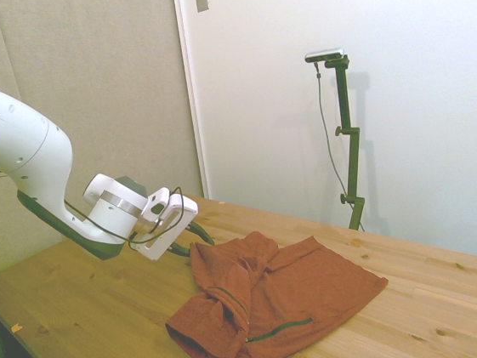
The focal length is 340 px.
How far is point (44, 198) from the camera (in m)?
0.565
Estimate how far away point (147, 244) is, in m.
0.868
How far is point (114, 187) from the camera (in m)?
0.713
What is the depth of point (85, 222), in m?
0.695
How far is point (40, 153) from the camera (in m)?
0.524
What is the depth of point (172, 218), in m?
0.839
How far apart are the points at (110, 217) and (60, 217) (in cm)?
10.8
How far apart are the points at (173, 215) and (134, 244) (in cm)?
14.4
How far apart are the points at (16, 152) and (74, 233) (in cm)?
20.3
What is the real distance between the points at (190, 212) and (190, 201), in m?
0.029
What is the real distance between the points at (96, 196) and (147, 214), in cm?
12.4
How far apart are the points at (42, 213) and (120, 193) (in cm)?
16.1
